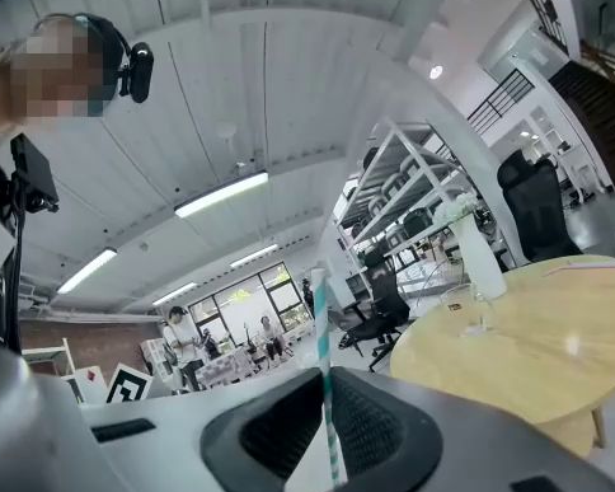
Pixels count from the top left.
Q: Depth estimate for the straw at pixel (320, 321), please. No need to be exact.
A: 10 centimeters
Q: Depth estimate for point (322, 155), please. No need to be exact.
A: 291 centimeters
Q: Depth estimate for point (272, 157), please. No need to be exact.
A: 259 centimeters
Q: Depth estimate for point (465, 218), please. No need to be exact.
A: 42 centimeters
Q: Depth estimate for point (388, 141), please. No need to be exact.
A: 154 centimeters
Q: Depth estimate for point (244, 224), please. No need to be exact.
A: 381 centimeters
